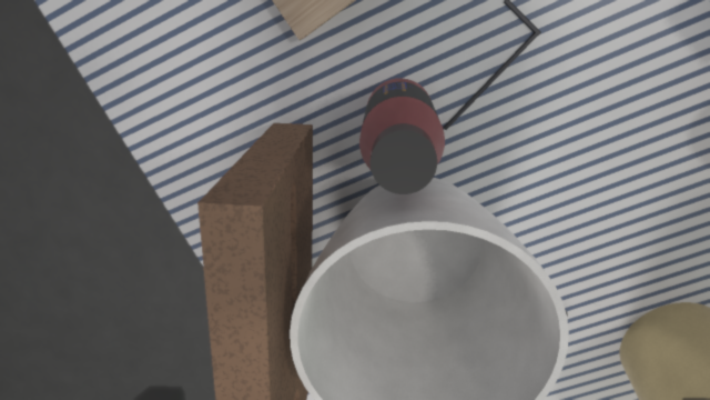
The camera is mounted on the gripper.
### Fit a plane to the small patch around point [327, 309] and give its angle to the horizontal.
roughly 81°

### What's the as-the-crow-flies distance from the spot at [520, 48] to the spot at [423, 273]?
roughly 17 centimeters

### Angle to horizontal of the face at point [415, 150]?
roughly 0°

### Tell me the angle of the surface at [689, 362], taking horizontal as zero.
roughly 86°

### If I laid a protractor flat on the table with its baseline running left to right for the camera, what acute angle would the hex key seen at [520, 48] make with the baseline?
roughly 49°

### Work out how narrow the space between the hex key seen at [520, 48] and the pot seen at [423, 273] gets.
roughly 3 centimeters

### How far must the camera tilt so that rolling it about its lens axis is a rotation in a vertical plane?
roughly 68°

